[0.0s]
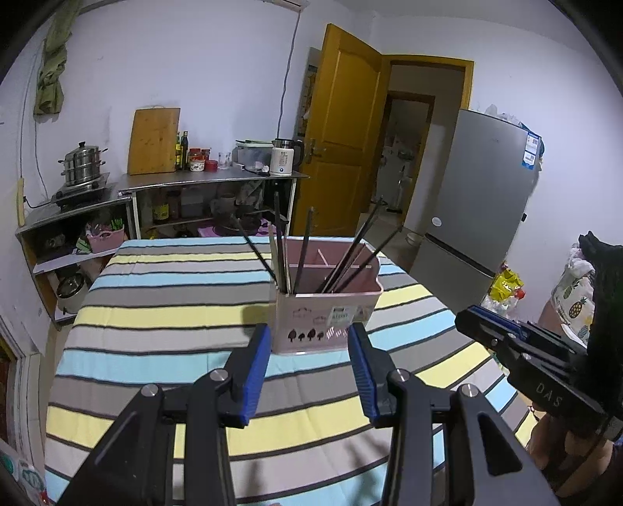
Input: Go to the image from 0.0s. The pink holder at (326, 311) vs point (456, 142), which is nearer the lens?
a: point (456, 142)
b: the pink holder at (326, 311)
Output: b: the pink holder at (326, 311)
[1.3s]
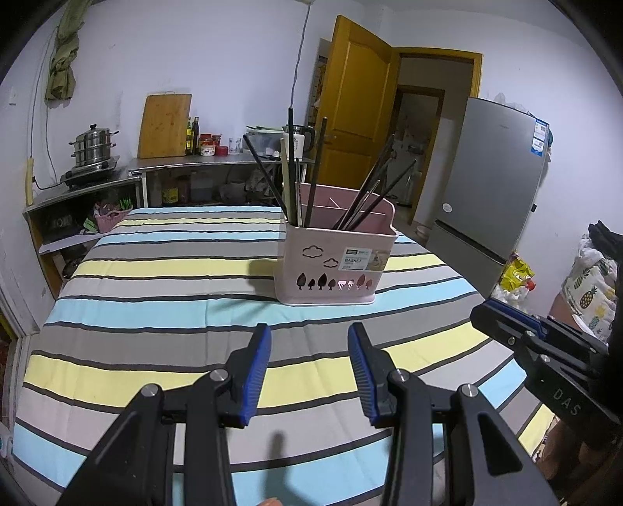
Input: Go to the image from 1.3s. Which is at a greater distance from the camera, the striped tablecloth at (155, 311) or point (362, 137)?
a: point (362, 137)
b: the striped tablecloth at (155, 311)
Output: a: point (362, 137)
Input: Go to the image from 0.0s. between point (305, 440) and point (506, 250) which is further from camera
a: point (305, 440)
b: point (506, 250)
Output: b: point (506, 250)
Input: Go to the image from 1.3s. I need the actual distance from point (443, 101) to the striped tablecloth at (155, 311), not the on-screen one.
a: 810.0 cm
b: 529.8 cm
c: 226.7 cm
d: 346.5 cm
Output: d: 346.5 cm
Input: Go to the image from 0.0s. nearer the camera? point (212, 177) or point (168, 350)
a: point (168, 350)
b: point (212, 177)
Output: a: point (168, 350)
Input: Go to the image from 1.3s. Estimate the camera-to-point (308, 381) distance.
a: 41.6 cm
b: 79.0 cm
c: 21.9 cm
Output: c: 21.9 cm
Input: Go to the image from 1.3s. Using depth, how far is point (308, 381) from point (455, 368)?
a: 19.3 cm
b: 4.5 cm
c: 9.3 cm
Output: a: 19.3 cm
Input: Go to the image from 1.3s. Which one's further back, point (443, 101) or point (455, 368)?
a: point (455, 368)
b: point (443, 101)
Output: b: point (443, 101)
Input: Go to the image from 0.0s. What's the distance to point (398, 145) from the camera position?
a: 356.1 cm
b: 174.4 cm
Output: a: 356.1 cm
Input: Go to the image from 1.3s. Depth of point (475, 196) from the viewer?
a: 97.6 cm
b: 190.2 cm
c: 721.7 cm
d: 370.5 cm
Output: a: 97.6 cm
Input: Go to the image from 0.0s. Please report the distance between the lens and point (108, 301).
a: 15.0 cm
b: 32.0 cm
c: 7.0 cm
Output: b: 32.0 cm
